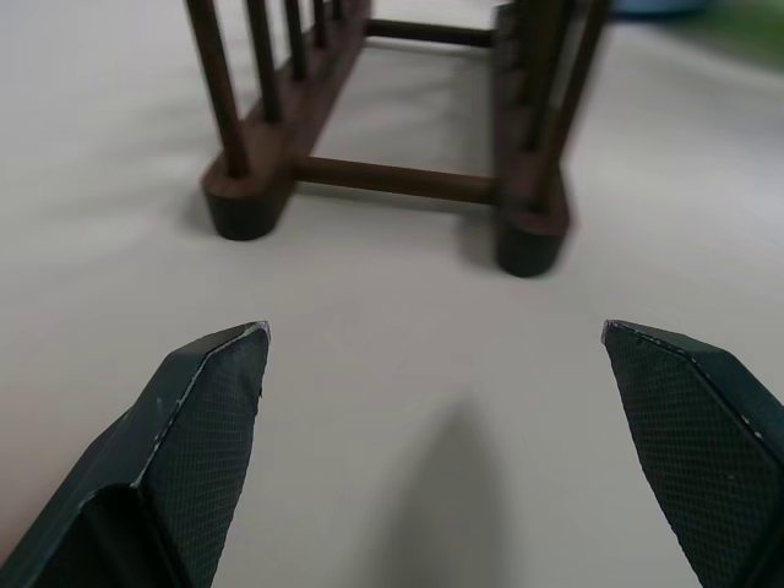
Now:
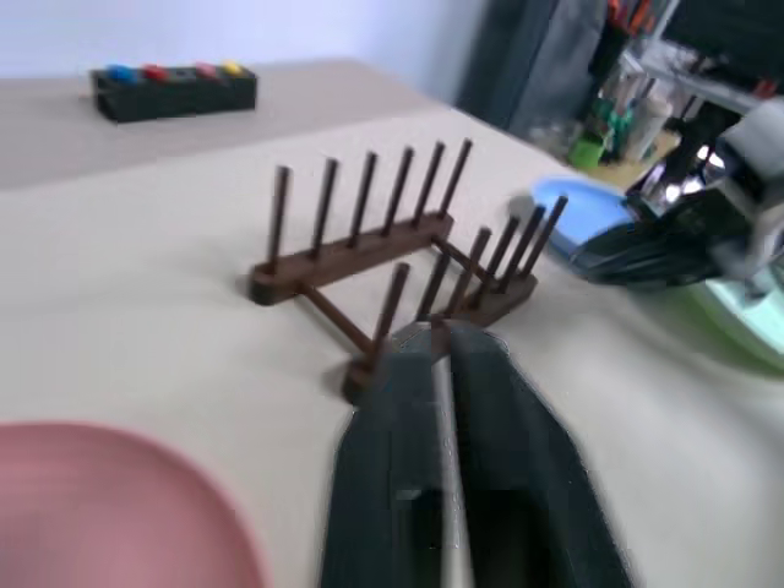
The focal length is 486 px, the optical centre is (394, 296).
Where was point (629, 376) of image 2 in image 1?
[657, 147]
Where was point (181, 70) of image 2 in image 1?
out of view
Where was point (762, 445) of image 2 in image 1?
out of view
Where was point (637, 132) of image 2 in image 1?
out of view
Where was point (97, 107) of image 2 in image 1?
out of view
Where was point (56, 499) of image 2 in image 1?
out of view
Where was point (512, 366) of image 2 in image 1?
on the gripper
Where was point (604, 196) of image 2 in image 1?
out of view
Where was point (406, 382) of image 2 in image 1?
on the gripper
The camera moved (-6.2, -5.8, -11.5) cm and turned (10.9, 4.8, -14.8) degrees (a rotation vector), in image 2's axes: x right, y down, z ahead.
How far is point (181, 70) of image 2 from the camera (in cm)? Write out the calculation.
Match in image 1: out of view, so can't triangulate
Estimated depth ≈ 56.1 cm
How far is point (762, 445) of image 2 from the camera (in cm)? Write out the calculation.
Match in image 1: out of view, so can't triangulate
Estimated depth ≈ 35.8 cm
